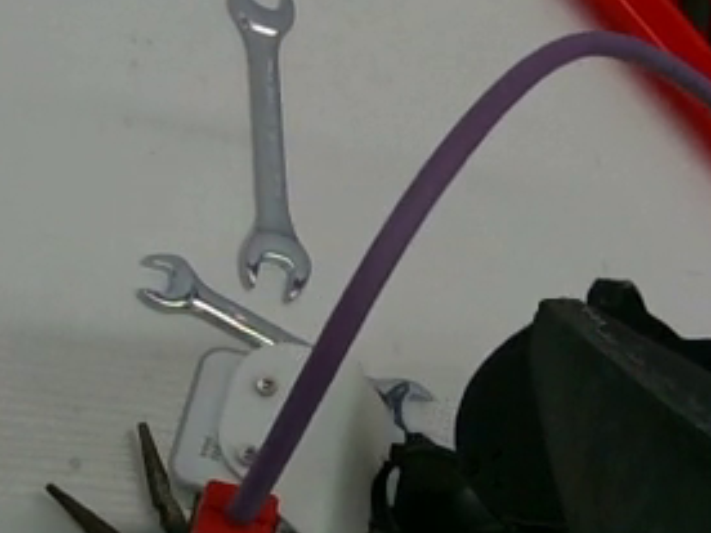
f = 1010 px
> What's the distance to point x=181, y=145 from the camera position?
45.1 cm
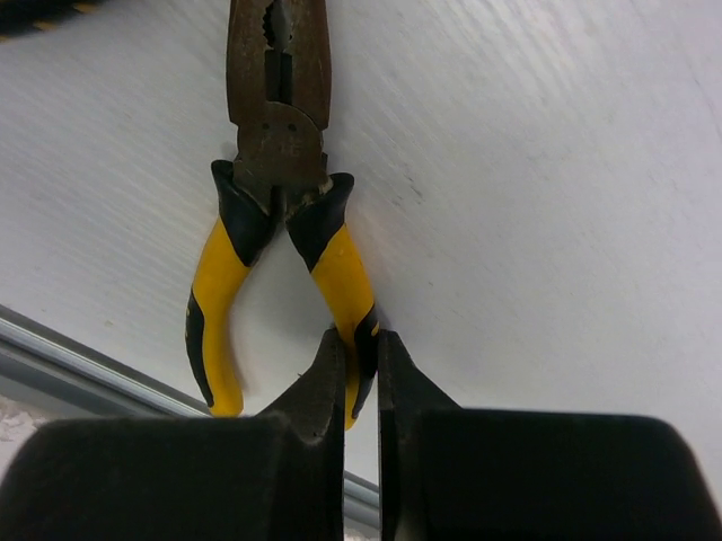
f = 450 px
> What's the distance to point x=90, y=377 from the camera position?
15.8 cm
